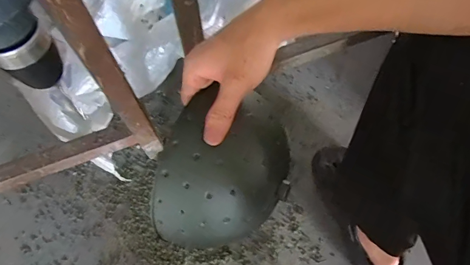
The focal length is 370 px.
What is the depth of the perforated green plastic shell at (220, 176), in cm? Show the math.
Edges: (214, 82), (214, 246)
Physical span ~ 16.9 cm
Span in pixels = 246 - 82 = 164 px
Depth = focal length * physical span / span in pixels = 370 * 16.9 / 164 = 38.1 cm
